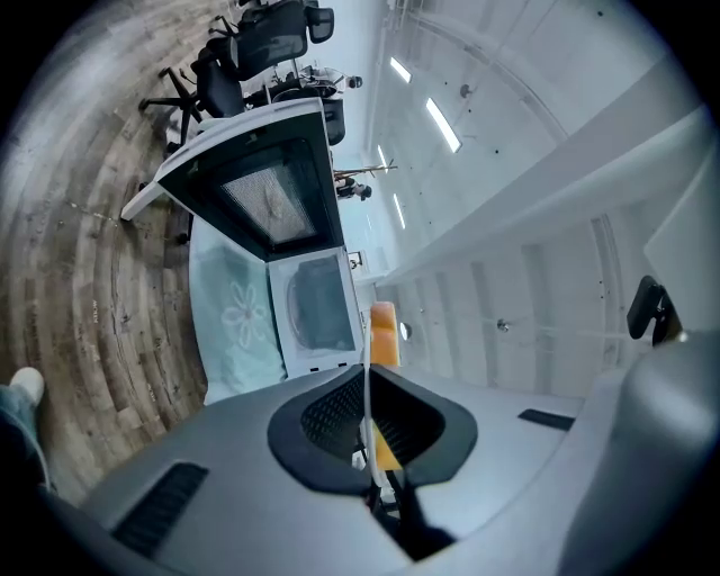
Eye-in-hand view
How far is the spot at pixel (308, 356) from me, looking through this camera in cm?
43.3 cm

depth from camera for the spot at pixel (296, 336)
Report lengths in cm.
44.2 cm

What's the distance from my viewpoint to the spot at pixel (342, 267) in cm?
46.7 cm

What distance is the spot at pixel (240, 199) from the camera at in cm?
23.0 cm

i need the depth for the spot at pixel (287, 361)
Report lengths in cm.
42.1 cm

